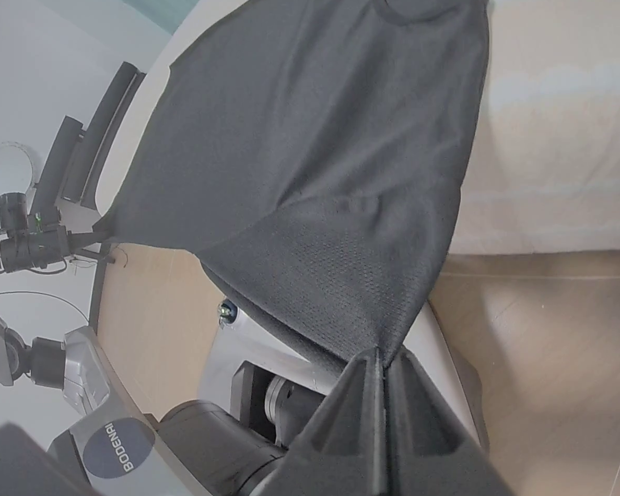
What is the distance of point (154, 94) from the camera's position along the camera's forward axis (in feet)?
2.081

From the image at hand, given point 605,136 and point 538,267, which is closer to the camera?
point 605,136

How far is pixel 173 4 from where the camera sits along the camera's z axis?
166.4cm

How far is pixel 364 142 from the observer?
154mm

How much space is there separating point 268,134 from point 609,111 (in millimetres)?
240

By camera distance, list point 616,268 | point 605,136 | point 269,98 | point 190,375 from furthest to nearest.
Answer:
point 190,375, point 616,268, point 269,98, point 605,136

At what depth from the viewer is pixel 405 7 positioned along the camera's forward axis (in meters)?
0.143

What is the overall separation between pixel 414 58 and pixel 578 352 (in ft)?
1.684

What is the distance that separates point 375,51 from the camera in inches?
5.99

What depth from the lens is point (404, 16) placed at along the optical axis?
0.465ft

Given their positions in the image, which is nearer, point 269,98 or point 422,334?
point 269,98

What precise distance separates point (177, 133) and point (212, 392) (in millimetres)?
450

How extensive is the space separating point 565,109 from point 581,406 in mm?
506

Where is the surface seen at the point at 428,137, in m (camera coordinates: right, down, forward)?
(0.061, -0.059, 0.126)

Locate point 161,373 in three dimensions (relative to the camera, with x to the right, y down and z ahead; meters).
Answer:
(-0.709, 0.586, 1.191)

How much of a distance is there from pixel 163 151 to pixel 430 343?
454 mm

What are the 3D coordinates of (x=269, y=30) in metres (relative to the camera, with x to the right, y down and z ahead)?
(-0.065, -0.261, 0.274)

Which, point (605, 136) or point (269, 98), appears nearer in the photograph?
point (605, 136)

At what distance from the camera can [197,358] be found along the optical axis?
101.0 centimetres

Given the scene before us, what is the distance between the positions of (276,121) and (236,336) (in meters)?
0.357

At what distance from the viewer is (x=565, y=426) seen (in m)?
0.285

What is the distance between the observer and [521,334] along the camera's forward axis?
372mm

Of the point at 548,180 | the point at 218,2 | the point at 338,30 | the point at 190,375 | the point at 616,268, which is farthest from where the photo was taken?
the point at 190,375
